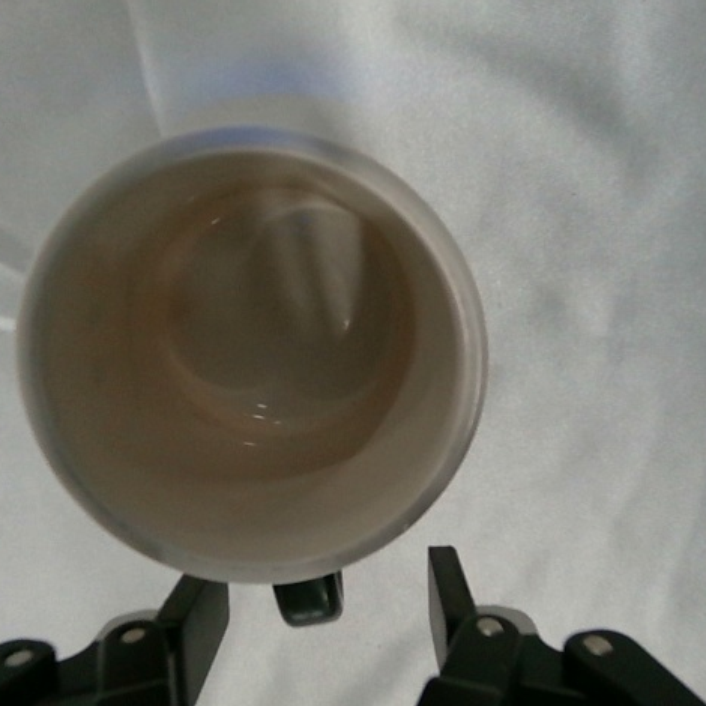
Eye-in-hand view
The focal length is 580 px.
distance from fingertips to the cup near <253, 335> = 79 mm.
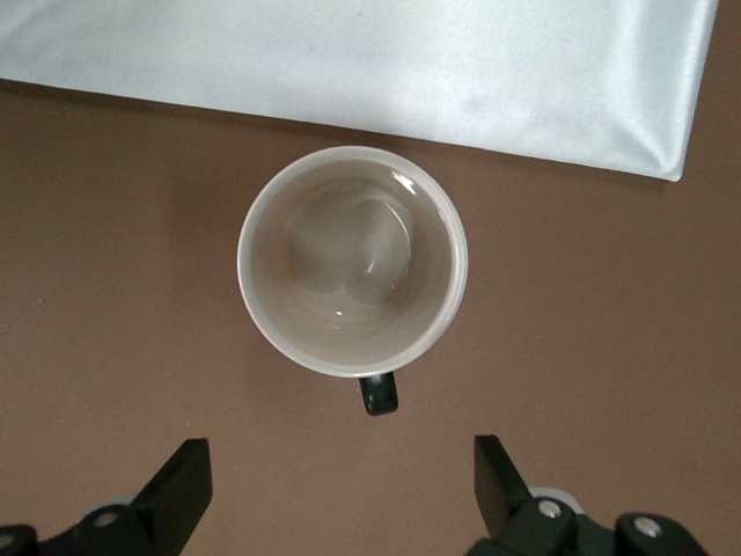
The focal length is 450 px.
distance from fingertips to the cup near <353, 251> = 132 mm.
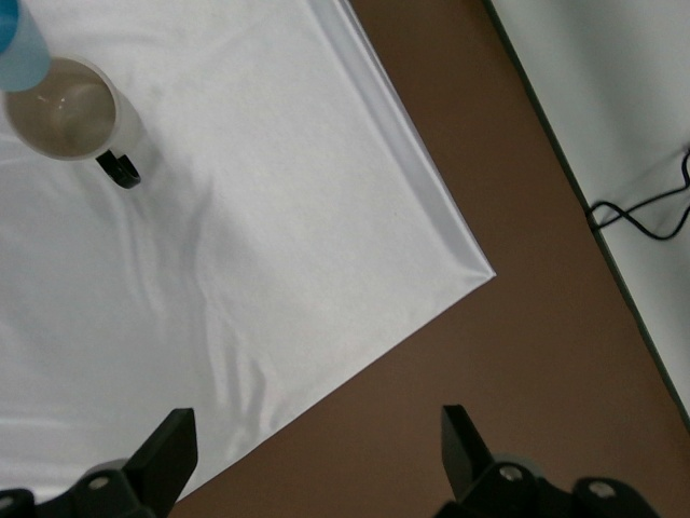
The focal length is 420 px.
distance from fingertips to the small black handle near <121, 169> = 381 mm.
